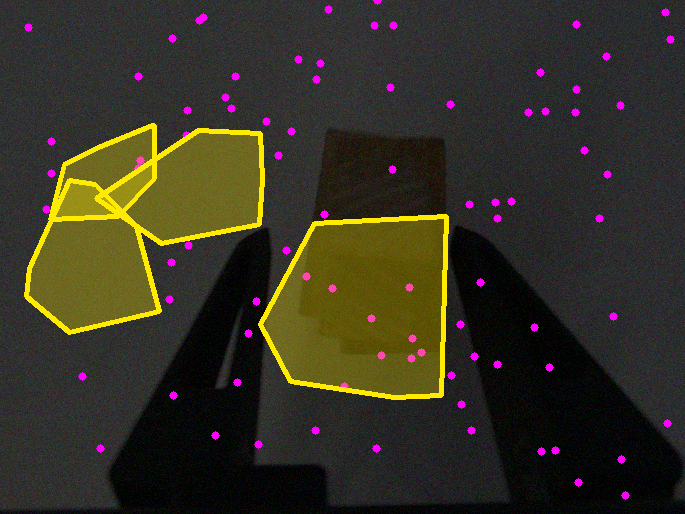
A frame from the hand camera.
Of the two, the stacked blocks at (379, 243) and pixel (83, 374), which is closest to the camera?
The stacked blocks at (379, 243), I think.
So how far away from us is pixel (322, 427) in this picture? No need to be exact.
0.17 m, roughly.
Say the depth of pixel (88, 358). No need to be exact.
Pixel (88, 358) sits about 0.18 m away.
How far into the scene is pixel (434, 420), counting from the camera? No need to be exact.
Depth: 0.17 m.
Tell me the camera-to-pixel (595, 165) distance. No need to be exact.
Roughly 0.16 m from the viewpoint.
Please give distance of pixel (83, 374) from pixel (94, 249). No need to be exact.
That's roughly 0.05 m.
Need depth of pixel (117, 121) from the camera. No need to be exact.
Roughly 0.17 m.
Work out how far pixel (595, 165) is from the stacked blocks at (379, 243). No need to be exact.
I'd say 0.09 m.
